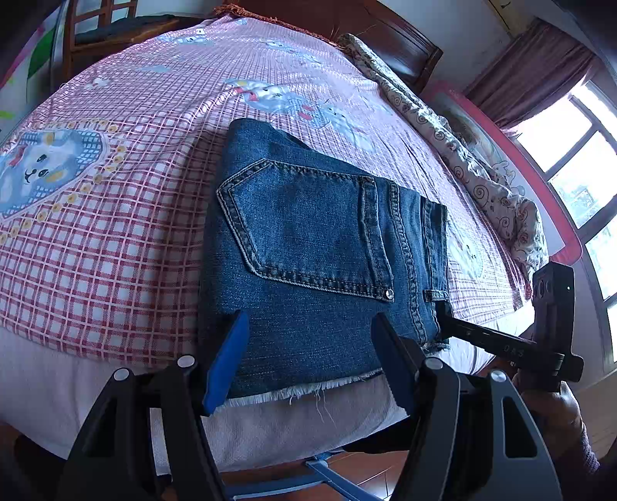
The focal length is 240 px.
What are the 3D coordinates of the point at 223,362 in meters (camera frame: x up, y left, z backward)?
(-0.039, 0.032, -0.079)

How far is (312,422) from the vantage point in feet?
0.46

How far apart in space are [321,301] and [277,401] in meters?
0.07

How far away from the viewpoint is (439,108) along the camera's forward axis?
1.43 metres

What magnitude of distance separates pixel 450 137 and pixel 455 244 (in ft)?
2.08

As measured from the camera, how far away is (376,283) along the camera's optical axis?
0.17 meters

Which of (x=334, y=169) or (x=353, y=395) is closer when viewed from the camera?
(x=353, y=395)

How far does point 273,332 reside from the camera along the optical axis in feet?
0.40

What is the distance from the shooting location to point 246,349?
10.9cm

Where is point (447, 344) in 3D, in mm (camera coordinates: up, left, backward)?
(-95, -156, -220)

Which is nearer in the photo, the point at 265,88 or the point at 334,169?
the point at 334,169

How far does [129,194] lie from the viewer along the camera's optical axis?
0.448 ft

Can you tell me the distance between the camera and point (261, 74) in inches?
14.86

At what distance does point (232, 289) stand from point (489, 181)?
0.88 metres

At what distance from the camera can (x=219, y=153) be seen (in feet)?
0.67

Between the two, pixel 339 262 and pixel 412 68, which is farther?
pixel 412 68

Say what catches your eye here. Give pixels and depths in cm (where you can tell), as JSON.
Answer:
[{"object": "rolled patterned quilt", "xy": [462, 162], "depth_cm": 66.2}, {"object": "bright window", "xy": [579, 153]}, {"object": "pink checked bed sheet", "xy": [115, 251], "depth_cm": 11.7}, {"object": "dark blue jeans", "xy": [316, 239], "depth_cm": 16.9}]

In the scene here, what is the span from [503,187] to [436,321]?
30.08 inches
